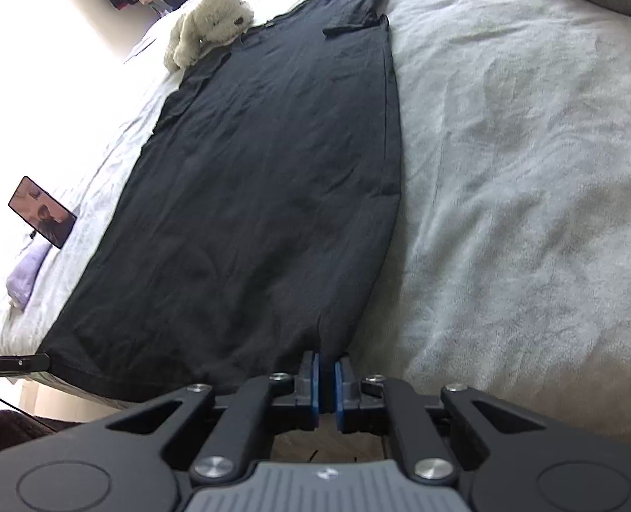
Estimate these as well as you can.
range to pixel (561, 88):
20 cm
range to pixel (451, 316):
17 cm
range to pixel (414, 151):
24 cm
